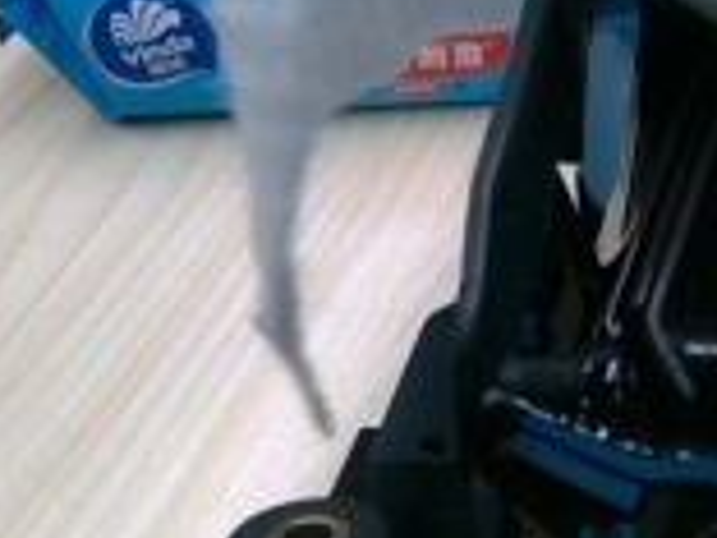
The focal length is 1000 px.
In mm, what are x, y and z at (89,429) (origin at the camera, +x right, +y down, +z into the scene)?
(-58, 36, 243)

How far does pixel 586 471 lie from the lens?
0.069 meters

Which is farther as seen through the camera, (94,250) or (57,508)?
(94,250)

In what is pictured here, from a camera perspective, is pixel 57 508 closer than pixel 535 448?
No

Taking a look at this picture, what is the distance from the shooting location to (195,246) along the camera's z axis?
10.80 inches

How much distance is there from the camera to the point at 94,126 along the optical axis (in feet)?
1.034

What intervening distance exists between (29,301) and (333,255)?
7.5 cm

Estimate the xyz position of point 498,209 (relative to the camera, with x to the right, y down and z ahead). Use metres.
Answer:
(0.010, -0.004, 0.073)

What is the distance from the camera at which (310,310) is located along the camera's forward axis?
25.2 cm

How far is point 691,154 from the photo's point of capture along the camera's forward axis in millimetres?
70

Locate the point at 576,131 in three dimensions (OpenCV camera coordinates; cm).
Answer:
(1.7, -1.1, 7.7)

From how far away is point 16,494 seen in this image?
0.772ft

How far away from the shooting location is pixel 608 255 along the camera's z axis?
3.10 inches

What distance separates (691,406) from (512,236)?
0.060 feet

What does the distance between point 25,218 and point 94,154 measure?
0.027m

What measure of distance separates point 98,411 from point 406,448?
182mm

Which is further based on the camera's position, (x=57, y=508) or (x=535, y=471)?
(x=57, y=508)

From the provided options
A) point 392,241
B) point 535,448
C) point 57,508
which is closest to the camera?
point 535,448

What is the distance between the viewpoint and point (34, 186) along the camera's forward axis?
303 mm

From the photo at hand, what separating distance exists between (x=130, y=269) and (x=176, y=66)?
0.182ft

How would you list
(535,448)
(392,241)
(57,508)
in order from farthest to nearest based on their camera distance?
(392,241) → (57,508) → (535,448)

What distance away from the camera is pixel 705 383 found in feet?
0.227

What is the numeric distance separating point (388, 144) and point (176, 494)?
11.2 centimetres
